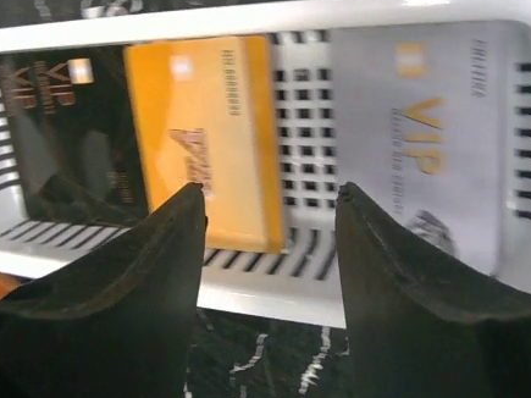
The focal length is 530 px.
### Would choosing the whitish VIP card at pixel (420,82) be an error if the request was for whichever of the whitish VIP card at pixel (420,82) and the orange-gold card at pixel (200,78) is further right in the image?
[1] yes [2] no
[2] no

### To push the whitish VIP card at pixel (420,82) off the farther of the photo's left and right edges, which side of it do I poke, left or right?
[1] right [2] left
[1] right

